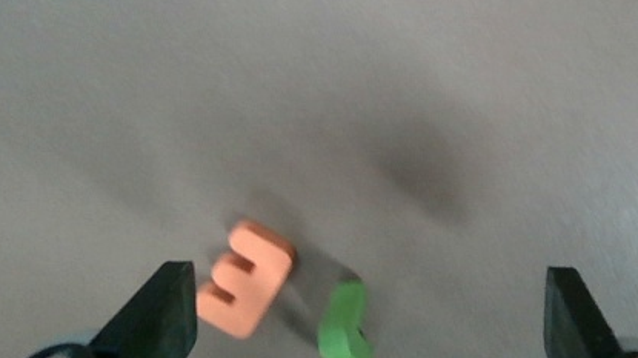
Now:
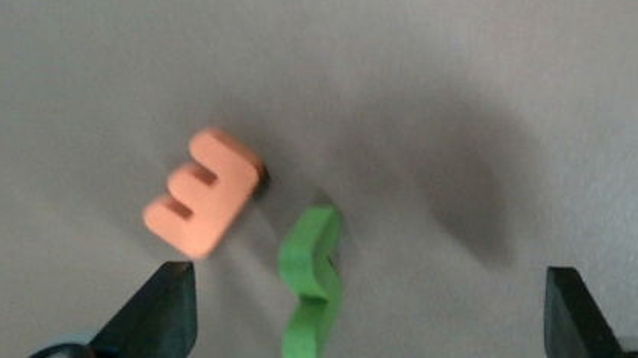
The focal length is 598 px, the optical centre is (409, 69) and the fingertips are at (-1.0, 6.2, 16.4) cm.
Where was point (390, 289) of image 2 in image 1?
[414, 349]
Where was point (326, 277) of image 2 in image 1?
[358, 345]
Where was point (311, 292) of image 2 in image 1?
out of view
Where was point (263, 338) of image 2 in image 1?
out of view
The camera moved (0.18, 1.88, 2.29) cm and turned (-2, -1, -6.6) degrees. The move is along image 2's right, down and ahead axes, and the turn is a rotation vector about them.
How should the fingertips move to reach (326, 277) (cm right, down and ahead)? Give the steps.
Match in image 1: (358, 345)
Lens distortion: small
Corrected for the turn = (358, 345) rotated by (2, 1, 6.6) degrees = (340, 313)
Shift in y = 313 − 277 = 36 px
Pixels from centre = 313 − 69 = 244 px
Depth = (focal length × move down − pixels from centre × move ahead) ÷ shift = (598 × 1.88 − 244 × 2.29) ÷ 36 = (1124.24 − 558.76) ÷ 36 = 565.48 ÷ 36 = 15.7 cm
Right of the camera = (x − centre x) × depth ÷ focal length = (326 − 409) × 15.7 ÷ 598 = -2.2 cm
Down from the camera = (y − centre y) × depth ÷ focal length = (277 − 69) × 15.7 ÷ 598 = 5.5 cm
From the fingertips = (right, down, depth) − fingertips = (-2.2, 5.5, 15.7) − (-1.0, 6.2, 16.4) = (-1.2, -0.7, -0.7) cm
If I closed now, would that point be between the fingertips? yes
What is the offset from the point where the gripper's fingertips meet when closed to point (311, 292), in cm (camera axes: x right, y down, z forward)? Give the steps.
Match in image 1: out of view, so can't triangulate
Depth by eye ≈ 14.9 cm
Right of the camera = (x − centre x) × depth ÷ focal length = (311 − 409) × 14.9 ÷ 598 = -2.4 cm
Down from the camera = (y − centre y) × depth ÷ focal length = (292 − 69) × 14.9 ÷ 598 = 5.6 cm
From the fingertips = (right, down, depth) − fingertips = (-2.4, 5.6, 14.9) − (-1.0, 6.2, 16.4) = (-1.4, -0.6, -1.5) cm
If I closed now, would that point be between the fingertips? yes
